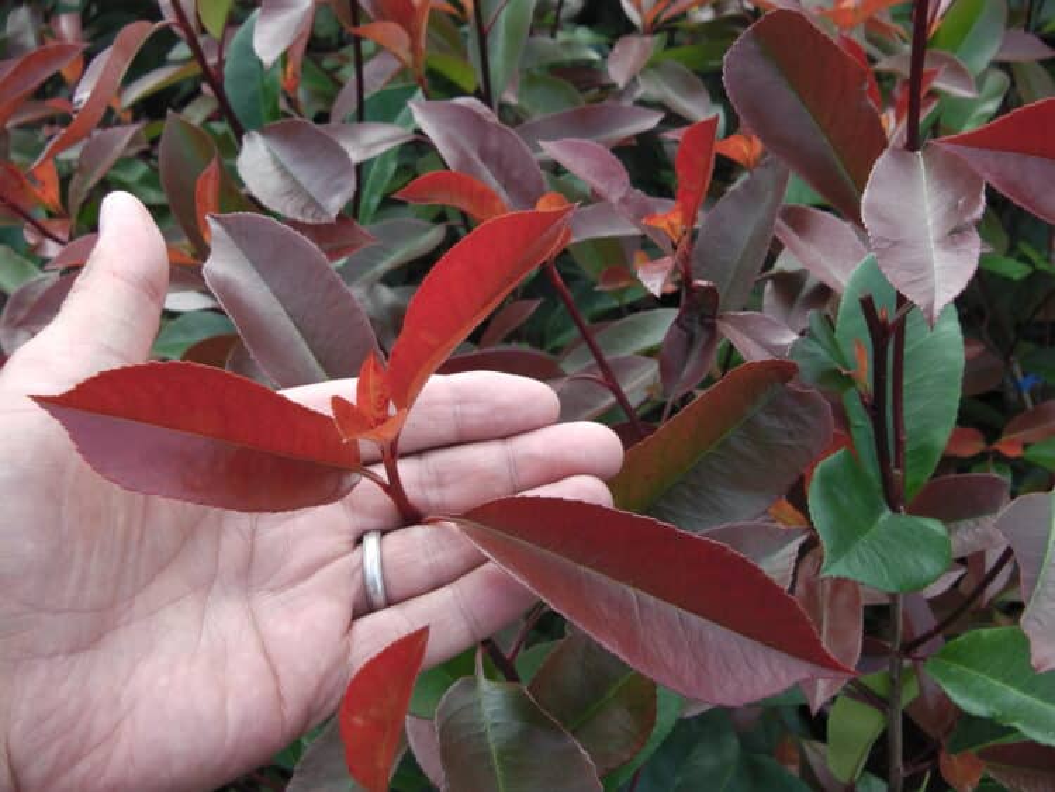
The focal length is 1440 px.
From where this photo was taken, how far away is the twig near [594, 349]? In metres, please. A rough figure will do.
About 0.44 metres.
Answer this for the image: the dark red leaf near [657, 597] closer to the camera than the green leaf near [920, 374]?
Yes.
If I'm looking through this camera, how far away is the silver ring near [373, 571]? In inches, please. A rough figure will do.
About 17 inches.
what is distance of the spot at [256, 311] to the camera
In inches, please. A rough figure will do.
About 16 inches.
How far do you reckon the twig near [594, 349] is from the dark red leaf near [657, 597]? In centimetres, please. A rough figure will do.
About 11 centimetres.
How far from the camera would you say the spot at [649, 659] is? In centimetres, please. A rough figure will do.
About 34 centimetres.
